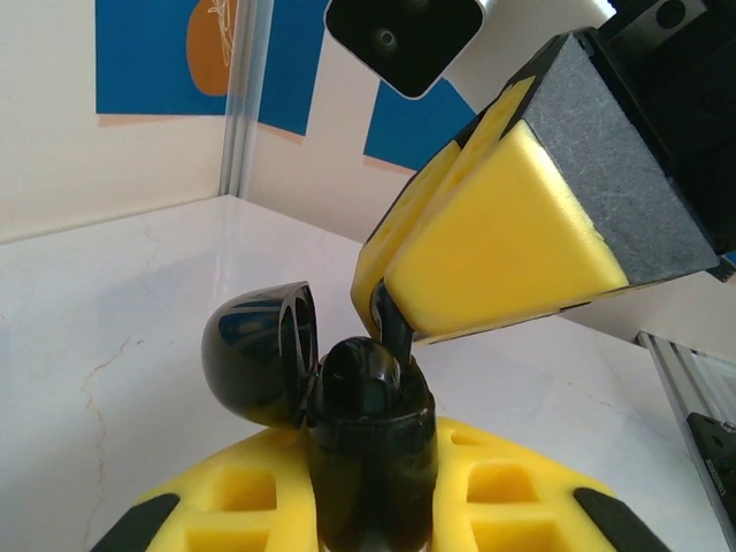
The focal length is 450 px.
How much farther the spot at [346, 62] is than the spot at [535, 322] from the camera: 4.3 in.
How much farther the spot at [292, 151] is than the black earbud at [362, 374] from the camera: 28.8 in.
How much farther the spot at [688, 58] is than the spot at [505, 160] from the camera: 1.0 in.
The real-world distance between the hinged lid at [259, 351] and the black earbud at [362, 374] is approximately 0.6 in.
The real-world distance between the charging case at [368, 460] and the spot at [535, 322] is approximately 23.4 in.
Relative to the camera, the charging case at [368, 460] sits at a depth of 2.4 in.
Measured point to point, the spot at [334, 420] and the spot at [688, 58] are 4.4 in apart.
